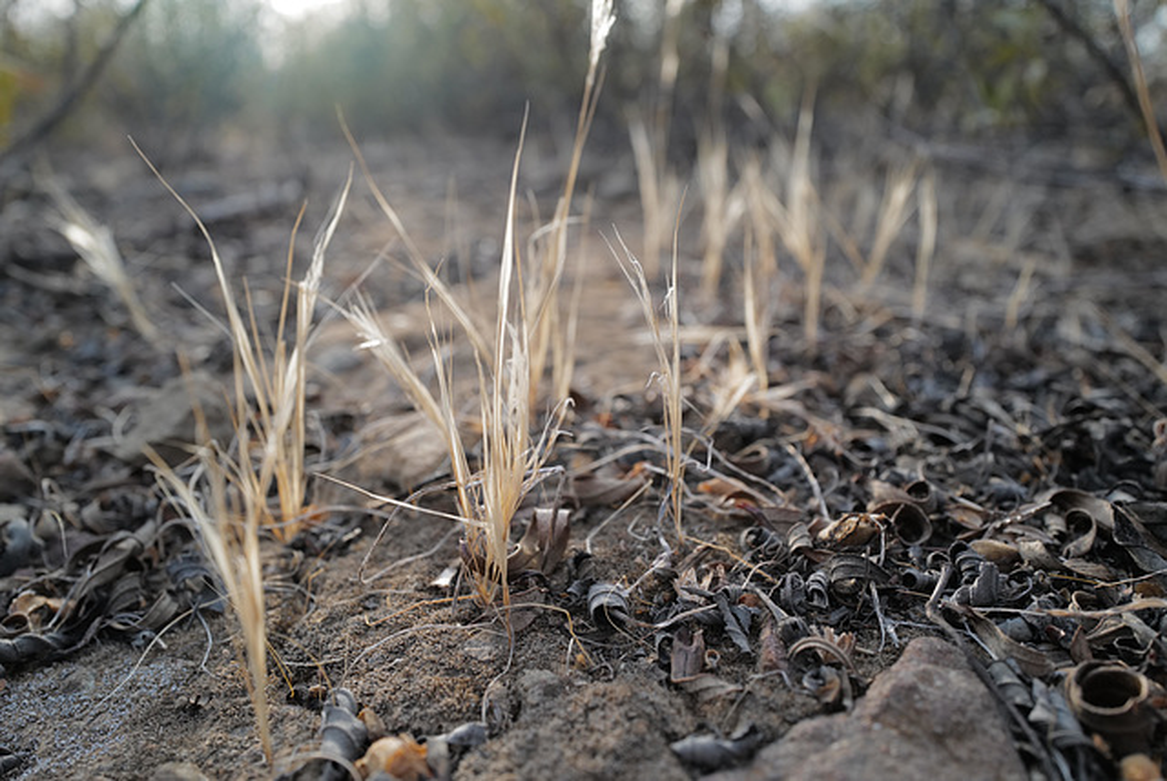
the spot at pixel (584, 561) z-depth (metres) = 0.323
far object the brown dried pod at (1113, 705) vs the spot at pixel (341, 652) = spot at pixel (341, 652)
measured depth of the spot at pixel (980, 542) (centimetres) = 32.0
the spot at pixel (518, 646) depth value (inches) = 11.6
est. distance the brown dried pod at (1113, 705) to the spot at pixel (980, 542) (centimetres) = 6.9
